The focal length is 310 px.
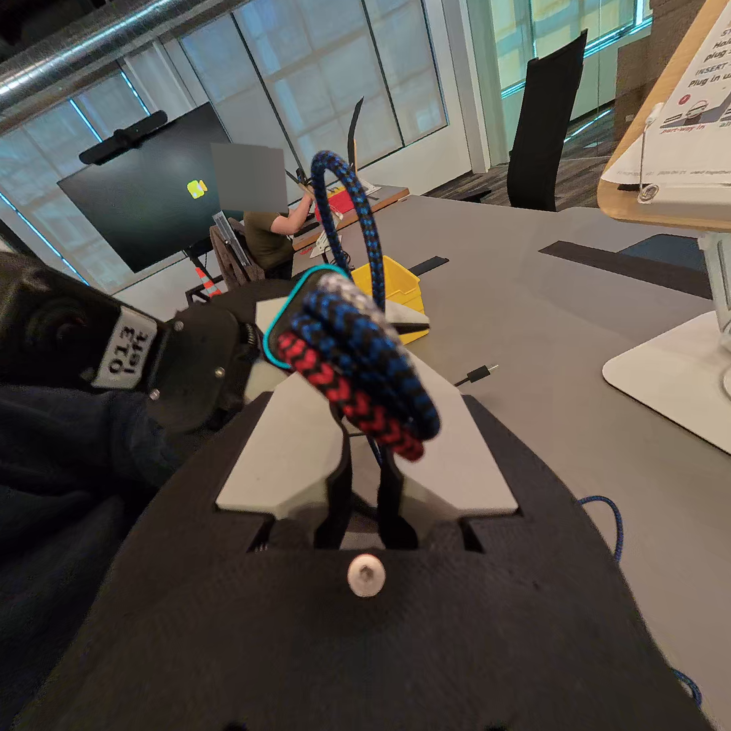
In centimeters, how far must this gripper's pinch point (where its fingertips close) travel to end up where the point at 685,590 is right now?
25.7

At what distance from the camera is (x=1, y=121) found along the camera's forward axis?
11.388 feet

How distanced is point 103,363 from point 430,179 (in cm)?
559.9

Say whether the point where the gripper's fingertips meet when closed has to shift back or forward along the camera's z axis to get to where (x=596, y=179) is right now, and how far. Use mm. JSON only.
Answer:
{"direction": "forward", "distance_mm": 2538}

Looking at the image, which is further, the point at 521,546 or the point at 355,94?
the point at 355,94

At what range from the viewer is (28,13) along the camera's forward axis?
299.6cm

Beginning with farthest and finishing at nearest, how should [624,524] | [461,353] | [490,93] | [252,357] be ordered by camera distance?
[490,93], [461,353], [624,524], [252,357]

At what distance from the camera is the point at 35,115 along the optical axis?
3595 millimetres

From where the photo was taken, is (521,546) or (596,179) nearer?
(521,546)

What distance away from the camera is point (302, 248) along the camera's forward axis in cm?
181.1

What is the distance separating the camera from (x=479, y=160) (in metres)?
4.60

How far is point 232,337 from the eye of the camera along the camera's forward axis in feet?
0.54

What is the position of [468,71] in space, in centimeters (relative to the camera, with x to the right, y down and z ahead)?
(133.6, -381.1, 397.9)

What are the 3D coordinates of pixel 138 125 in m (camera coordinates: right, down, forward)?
(-2.029, -2.148, 2.739)

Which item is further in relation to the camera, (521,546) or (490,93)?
(490,93)

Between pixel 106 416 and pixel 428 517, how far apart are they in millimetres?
425

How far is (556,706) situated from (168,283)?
5.54 meters

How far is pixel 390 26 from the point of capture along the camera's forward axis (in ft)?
12.76

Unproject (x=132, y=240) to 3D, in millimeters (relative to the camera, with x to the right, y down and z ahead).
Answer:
(-2449, -1319, 3226)

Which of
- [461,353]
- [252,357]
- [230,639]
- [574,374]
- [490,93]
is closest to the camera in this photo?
[230,639]

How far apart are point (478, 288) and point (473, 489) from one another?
1.951 ft

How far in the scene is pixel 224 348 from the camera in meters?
0.16

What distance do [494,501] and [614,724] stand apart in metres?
0.03

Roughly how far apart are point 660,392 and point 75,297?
0.43m

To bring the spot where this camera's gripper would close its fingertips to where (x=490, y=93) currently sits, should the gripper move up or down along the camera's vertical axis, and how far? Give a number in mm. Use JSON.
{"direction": "up", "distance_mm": 3628}

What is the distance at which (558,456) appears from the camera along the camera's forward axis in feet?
0.94

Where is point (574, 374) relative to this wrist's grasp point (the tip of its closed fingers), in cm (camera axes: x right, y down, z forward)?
(24.0, 2.5, 20.0)
